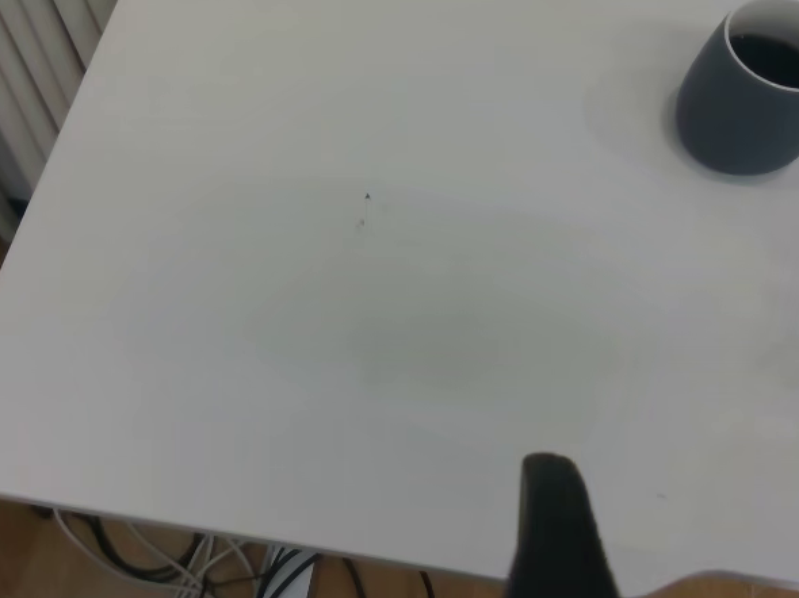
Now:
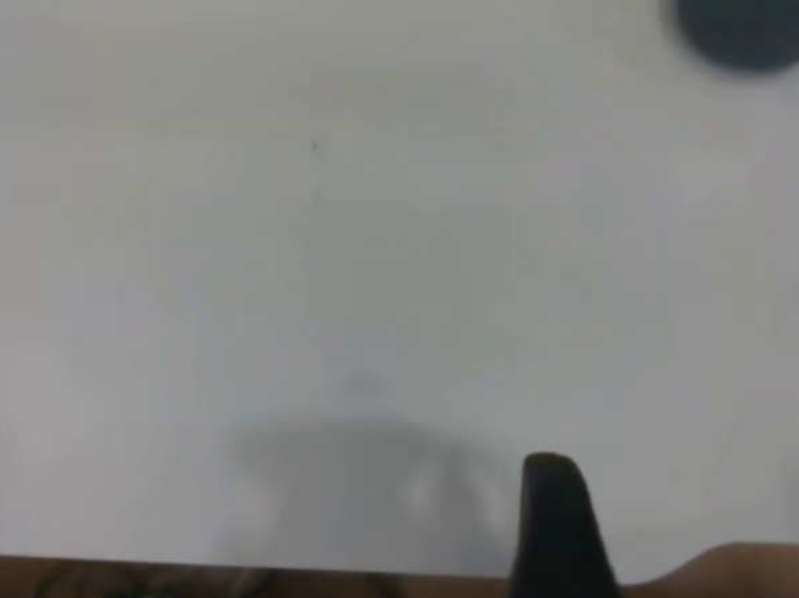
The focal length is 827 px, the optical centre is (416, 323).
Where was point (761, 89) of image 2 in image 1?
[746, 192]
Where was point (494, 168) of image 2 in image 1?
[514, 225]
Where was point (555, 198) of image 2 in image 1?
[565, 253]
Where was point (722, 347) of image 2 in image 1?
[709, 392]
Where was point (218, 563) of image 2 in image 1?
[219, 529]
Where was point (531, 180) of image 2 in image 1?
[545, 237]
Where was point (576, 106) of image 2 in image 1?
[587, 186]
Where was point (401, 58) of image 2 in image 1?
[443, 136]
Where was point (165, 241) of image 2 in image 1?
[221, 248]
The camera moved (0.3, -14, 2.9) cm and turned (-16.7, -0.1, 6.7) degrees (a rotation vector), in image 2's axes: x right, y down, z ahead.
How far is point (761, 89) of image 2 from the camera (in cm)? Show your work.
Same point in image 1: (746, 192)
Lens distortion: small
Without the rotation = (746, 192) rotated by (16.7, 0.1, -6.7) degrees = (748, -119)
Shift in y = -119 - 89 = -208 px
Pixels from centre = -119 - 323 = -442 px
Depth = (focal length × move down - pixels from centre × move ahead) / shift = (827 × (-14) - (-442) × 2.9) / (-208) = (-11578 - (-1281.8)) / (-208) = -10296.2 / (-208) = 49.5 cm
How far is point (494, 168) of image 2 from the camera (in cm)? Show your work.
Same point in image 1: (514, 225)
Lens distortion: small
Without the rotation = (514, 225) rotated by (16.7, 0.1, -6.7) degrees = (496, -48)
Shift in y = -48 - 168 = -216 px
Pixels from centre = -48 - 323 = -371 px
Depth = (focal length × move down - pixels from centre × move ahead) / shift = (827 × (-14) - (-371) × 2.9) / (-216) = (-11578 - (-1075.9)) / (-216) = -10502.1 / (-216) = 48.6 cm
